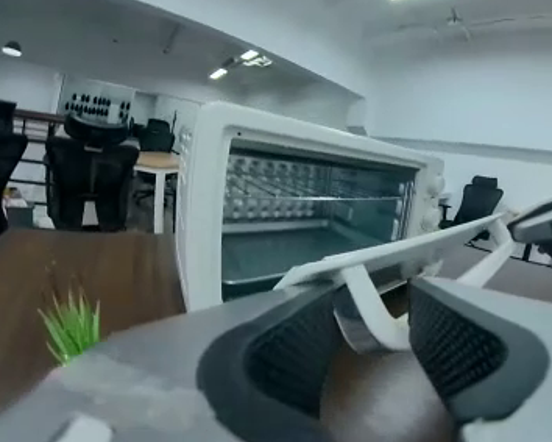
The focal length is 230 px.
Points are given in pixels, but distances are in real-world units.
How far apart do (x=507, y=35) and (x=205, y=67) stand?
19.614 ft

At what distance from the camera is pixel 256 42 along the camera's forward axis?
7.262ft

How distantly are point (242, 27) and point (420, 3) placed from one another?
2.251 m

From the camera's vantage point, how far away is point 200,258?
0.220 metres

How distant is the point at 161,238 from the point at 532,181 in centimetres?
329.3

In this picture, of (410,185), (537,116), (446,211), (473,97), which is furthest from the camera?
(446,211)

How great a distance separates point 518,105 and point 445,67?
1143mm

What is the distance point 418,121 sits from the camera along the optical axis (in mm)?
2619

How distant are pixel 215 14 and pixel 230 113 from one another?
2676 mm

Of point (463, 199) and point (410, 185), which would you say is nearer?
point (410, 185)

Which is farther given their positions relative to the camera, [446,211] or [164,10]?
[446,211]

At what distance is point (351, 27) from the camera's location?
2602 millimetres

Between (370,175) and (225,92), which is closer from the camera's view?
(370,175)

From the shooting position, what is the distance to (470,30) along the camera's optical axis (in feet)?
5.248

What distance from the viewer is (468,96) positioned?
76.88 inches

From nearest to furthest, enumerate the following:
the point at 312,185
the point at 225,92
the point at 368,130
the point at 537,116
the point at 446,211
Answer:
the point at 312,185
the point at 537,116
the point at 446,211
the point at 368,130
the point at 225,92

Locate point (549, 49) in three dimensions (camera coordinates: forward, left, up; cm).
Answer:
(92.7, -290.0, 177.1)

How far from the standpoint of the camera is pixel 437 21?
5.874 ft

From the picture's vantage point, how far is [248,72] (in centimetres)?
474.0

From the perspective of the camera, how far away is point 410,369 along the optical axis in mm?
281

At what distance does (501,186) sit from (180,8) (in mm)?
4081

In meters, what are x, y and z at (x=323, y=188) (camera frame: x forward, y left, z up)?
(0.566, -0.113, 0.078)

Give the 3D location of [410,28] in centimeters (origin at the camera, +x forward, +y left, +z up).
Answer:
(205.1, -162.9, 251.8)
